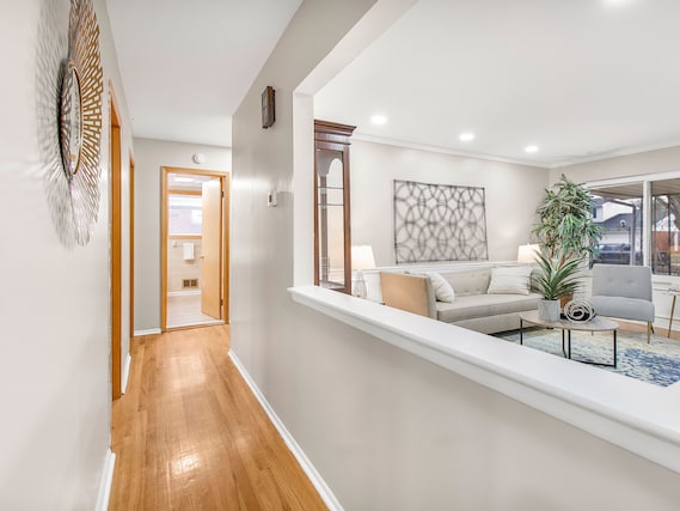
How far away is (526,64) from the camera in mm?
2639

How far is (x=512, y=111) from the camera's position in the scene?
3.65 metres

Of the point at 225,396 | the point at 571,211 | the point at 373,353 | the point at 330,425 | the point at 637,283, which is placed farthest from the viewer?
the point at 571,211

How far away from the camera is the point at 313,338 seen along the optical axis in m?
1.77

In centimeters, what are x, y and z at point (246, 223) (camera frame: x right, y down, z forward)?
(-78, -27, 297)

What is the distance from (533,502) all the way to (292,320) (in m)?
1.49

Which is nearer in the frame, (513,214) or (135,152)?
(135,152)

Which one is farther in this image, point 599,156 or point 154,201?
point 599,156

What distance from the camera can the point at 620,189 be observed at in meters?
5.42

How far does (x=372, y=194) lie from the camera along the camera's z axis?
15.0 feet

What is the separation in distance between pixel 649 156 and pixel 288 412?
6.05m

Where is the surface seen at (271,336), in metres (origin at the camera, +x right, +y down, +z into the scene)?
(-0.46, 0.55, 2.39)

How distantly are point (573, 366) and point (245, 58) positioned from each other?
103 inches

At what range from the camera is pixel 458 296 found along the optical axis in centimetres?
448

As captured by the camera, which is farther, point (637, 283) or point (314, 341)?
point (637, 283)

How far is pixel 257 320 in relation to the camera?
271 cm

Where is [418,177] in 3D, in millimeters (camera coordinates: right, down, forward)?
(1102, -1081, 4901)

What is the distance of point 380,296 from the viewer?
4.11 m

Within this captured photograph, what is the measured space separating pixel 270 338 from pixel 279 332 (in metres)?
0.19

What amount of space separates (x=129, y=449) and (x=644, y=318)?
4974 mm

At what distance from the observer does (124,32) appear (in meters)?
2.18

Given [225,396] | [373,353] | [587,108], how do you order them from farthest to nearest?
[587,108]
[225,396]
[373,353]

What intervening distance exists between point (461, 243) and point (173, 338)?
4070 millimetres
